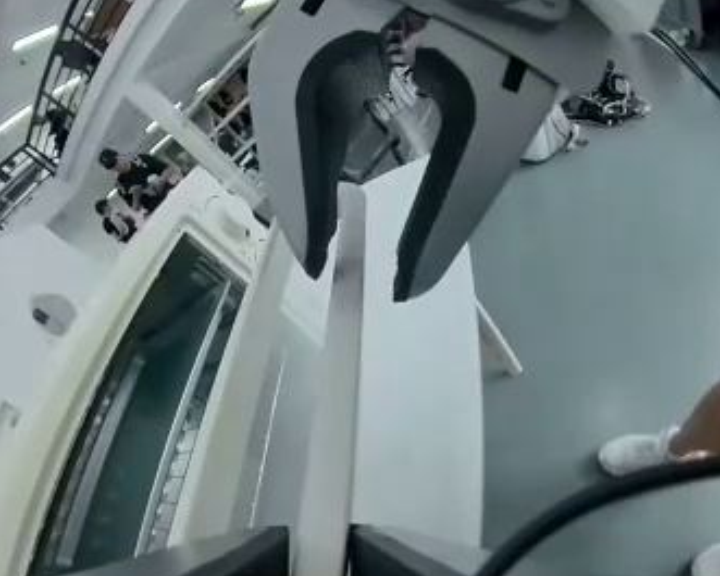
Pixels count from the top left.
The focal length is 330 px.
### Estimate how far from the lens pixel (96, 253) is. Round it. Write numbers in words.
four hundred sixty-one centimetres

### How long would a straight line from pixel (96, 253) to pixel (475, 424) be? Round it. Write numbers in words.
six hundred thirty-two centimetres

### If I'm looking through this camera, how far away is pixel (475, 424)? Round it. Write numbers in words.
twenty-seven centimetres

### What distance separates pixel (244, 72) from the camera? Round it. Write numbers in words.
three hundred ninety-three centimetres

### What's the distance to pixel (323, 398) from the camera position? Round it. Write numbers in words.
eleven centimetres

